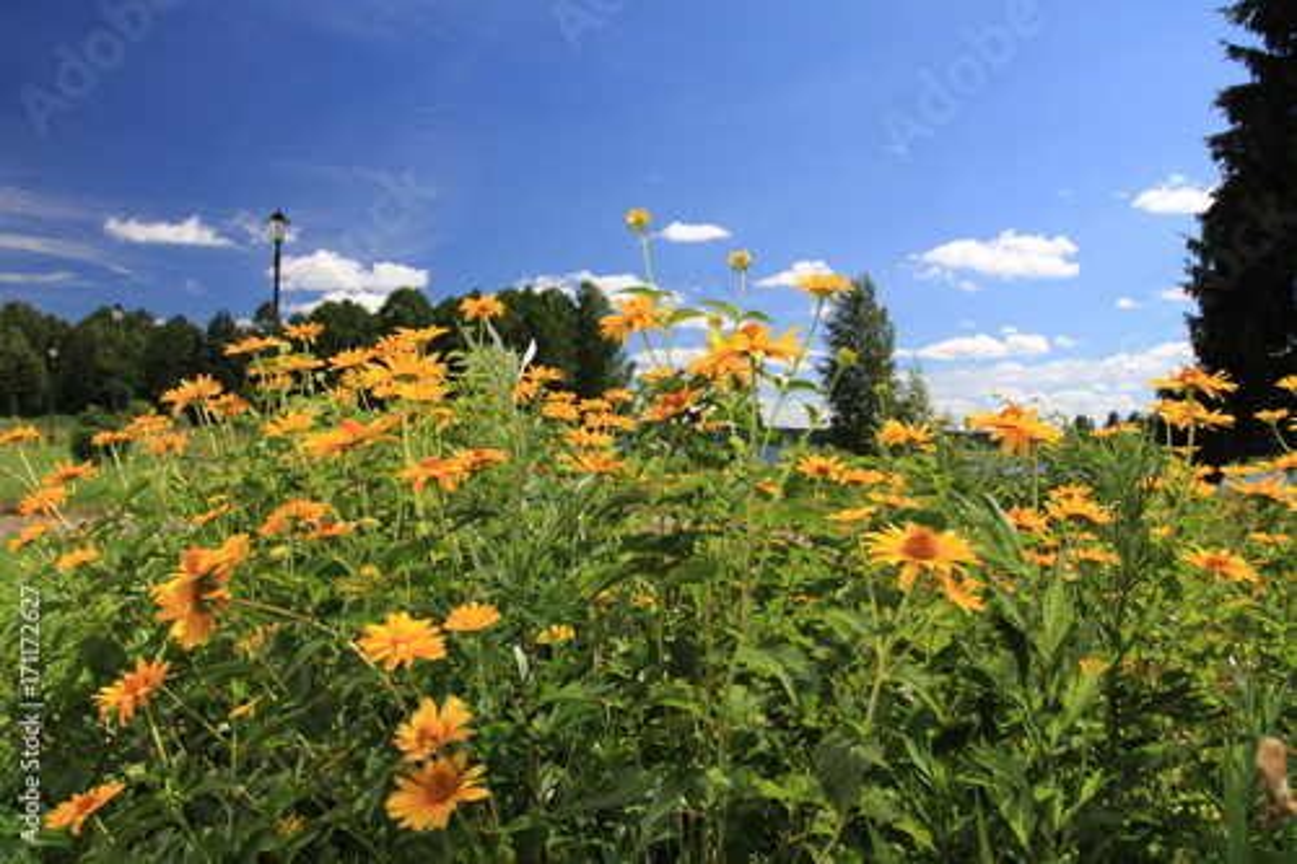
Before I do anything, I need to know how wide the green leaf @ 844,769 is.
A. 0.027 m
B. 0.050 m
B

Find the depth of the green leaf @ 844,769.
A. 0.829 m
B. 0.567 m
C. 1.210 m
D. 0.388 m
A

